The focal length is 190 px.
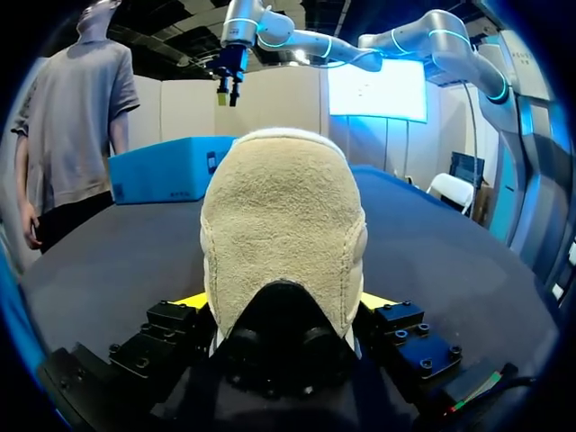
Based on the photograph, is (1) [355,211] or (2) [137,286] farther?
(2) [137,286]

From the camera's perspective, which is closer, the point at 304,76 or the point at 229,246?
the point at 229,246

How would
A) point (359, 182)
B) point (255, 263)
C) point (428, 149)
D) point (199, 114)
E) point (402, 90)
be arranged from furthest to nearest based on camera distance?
point (199, 114), point (428, 149), point (402, 90), point (359, 182), point (255, 263)

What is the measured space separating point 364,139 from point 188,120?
2307mm

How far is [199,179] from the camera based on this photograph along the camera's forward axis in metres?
0.39

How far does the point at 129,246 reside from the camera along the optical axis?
0.667ft

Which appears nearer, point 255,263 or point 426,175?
point 255,263

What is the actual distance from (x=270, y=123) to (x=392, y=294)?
244.3 centimetres

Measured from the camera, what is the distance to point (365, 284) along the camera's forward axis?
156 millimetres

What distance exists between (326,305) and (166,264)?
186 mm

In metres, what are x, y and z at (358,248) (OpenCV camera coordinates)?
(0.031, 0.012, 0.078)

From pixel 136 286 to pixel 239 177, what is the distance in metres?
0.17

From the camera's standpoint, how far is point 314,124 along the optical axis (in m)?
2.09

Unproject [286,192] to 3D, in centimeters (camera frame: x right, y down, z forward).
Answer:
(0.0, -1.1, 7.2)

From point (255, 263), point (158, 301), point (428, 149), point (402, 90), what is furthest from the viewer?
point (428, 149)

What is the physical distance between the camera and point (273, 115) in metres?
2.14

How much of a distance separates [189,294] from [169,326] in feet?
0.29

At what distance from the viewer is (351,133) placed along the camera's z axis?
1.96 metres

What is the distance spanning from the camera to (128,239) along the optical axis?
0.720 ft

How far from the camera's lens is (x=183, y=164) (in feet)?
1.14

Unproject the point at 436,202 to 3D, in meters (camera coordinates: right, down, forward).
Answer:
(0.396, -0.046, 0.389)

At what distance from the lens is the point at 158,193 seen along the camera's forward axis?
0.37 metres
